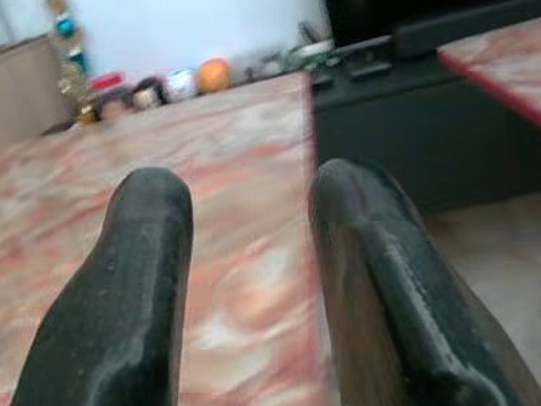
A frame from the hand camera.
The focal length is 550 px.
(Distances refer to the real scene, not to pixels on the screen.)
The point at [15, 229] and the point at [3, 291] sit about 15.8 cm from each other.
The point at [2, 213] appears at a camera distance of 71.6 cm.
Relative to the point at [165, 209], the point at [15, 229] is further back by 56.2 cm.
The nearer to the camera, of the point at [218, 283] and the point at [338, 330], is the point at [338, 330].
